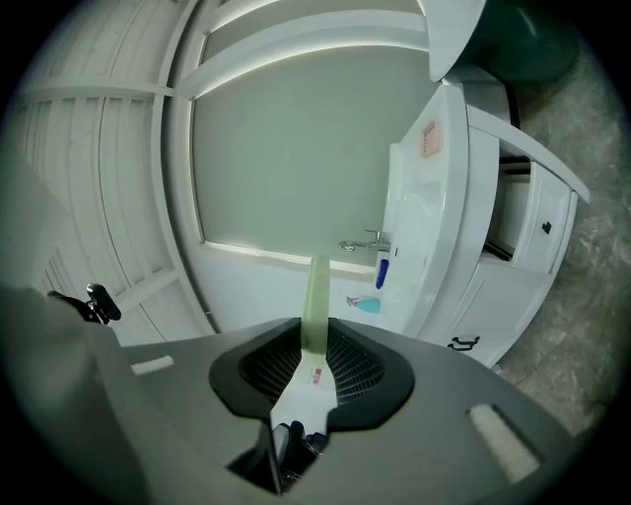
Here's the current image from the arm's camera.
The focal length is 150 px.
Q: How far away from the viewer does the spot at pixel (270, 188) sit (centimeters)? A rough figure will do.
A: 101
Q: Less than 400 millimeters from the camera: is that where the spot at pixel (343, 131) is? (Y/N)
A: N.
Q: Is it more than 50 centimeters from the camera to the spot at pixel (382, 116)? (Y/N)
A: Y.
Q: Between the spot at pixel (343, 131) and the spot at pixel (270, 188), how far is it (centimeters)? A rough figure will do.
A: 62
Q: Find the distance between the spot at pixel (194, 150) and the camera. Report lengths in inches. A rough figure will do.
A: 42
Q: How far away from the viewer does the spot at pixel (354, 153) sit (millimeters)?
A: 778
